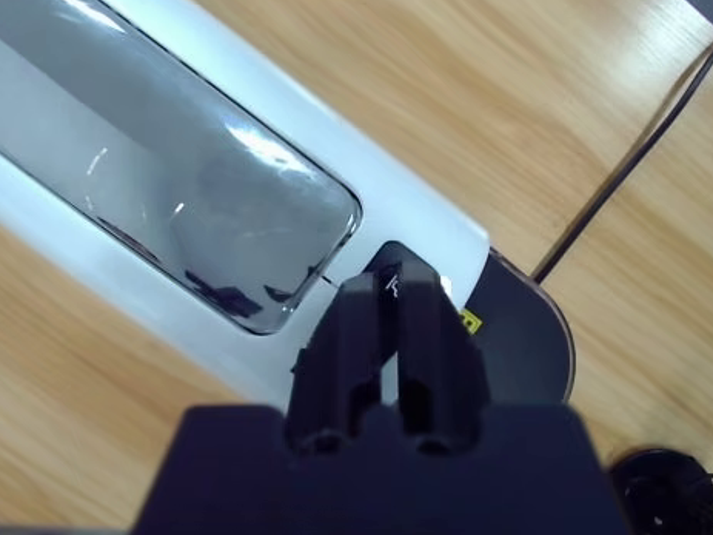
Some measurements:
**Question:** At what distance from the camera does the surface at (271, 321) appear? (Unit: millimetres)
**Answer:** Roughly 130 millimetres.

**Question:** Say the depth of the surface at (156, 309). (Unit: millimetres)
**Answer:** Roughly 136 millimetres.

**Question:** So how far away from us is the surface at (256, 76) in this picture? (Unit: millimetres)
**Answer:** Roughly 138 millimetres.

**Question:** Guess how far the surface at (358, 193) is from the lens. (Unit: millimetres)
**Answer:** Roughly 132 millimetres.

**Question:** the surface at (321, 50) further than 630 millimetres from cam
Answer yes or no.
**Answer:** No.

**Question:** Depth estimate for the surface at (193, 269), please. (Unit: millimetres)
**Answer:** Roughly 131 millimetres.

